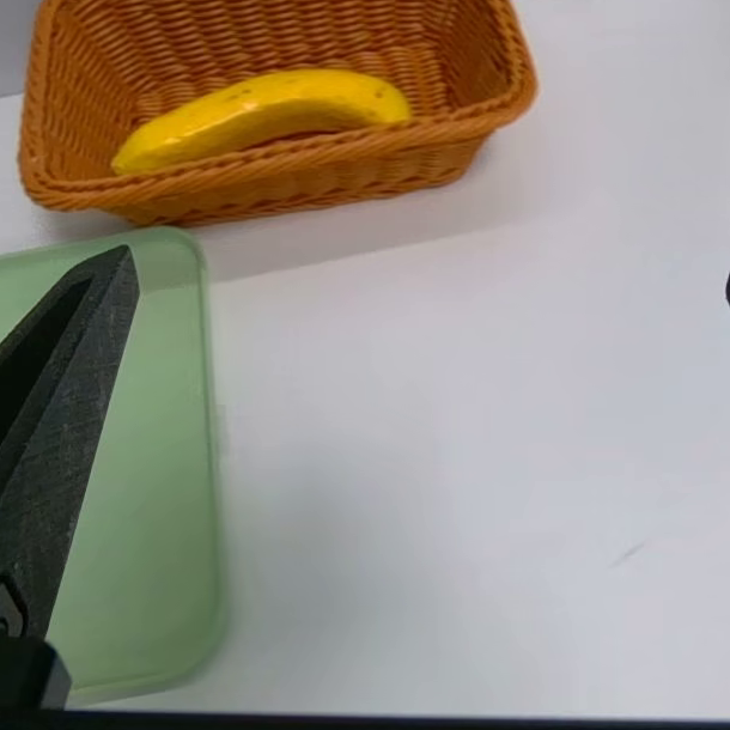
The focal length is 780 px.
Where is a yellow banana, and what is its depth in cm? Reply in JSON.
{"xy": [262, 115], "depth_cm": 49.4}
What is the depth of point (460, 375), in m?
0.438
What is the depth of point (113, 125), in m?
0.531
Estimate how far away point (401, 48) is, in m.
0.561
